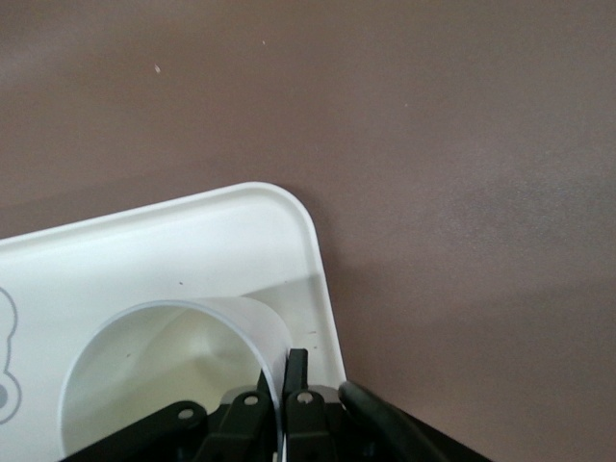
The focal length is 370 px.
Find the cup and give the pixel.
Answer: (x=164, y=376)
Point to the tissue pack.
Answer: Not visible
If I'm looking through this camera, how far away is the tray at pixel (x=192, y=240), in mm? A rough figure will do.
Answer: About 208 mm
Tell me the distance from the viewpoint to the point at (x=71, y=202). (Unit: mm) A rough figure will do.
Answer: About 220 mm
